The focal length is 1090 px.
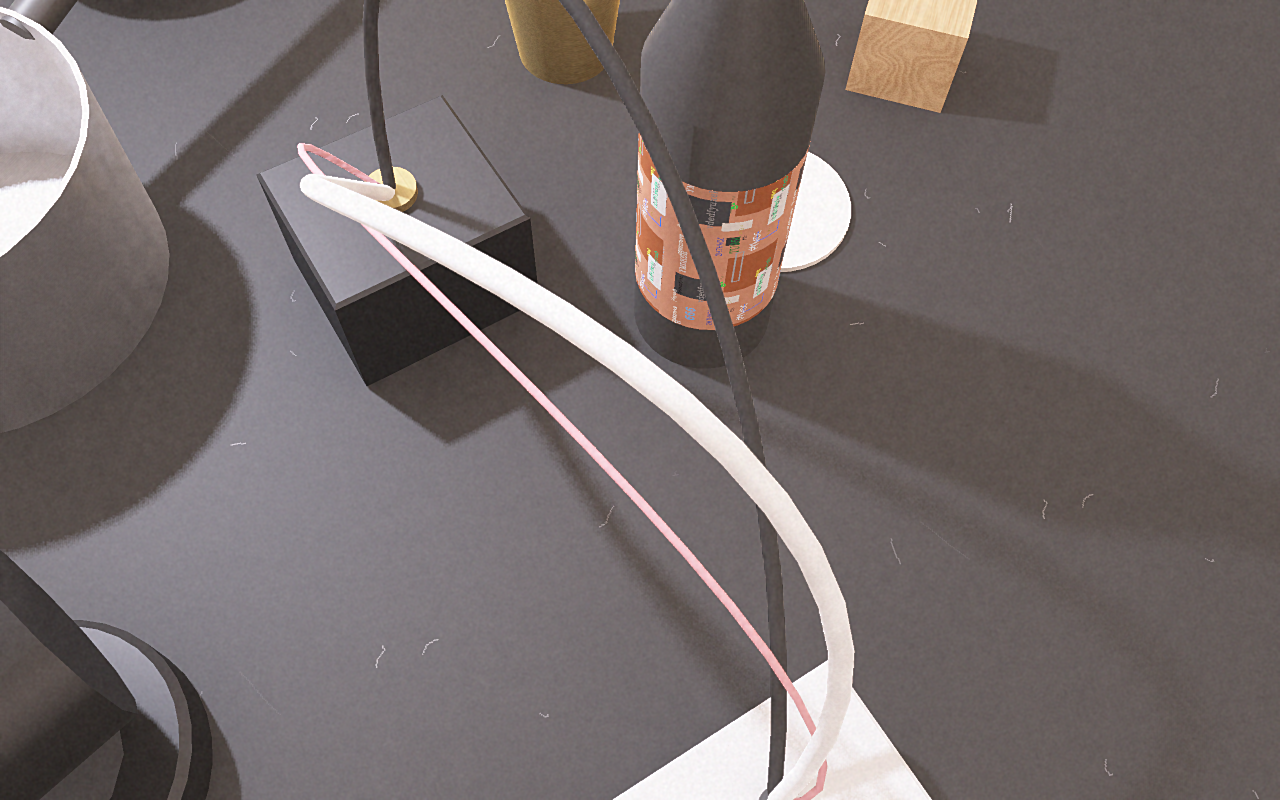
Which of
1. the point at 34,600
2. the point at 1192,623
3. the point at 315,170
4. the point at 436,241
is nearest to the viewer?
the point at 436,241

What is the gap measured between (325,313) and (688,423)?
1.235ft

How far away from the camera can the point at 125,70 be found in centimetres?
68.8

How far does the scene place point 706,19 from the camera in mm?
406

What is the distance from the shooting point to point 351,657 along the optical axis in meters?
0.515

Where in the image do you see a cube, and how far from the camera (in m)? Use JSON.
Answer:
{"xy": [910, 50], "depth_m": 0.650}

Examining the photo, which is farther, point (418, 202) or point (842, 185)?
point (842, 185)

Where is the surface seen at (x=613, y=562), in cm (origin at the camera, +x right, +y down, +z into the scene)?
(-1.3, 8.1, 54.0)

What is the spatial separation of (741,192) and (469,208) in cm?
15.2

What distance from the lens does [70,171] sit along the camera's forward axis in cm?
50.4

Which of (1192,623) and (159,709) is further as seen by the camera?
(1192,623)

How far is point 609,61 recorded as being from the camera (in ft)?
1.162

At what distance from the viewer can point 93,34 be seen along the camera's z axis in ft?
2.304

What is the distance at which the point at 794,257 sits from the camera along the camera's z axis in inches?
24.59

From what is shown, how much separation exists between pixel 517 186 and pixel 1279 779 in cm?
49.7

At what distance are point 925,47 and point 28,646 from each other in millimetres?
552

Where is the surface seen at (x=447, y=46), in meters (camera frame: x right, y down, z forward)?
(-0.124, -0.229, 0.703)

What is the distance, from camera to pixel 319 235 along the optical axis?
1.752 feet
